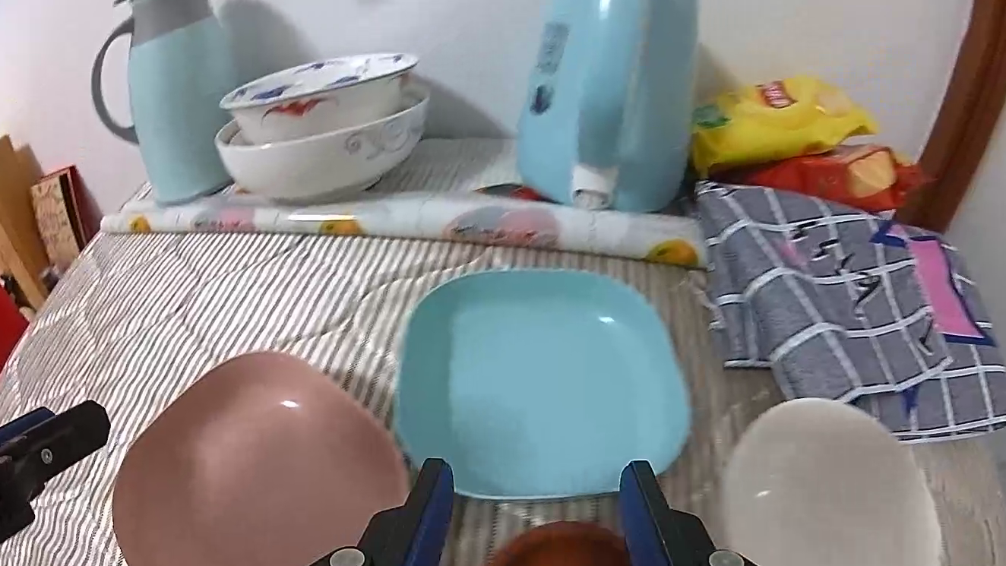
The real-world width of the blue plate at (537, 381) is close to 14.3 cm.
Between the pink plate at (263, 471) and the blue plate at (537, 381), the object deeper in the scene is the blue plate.
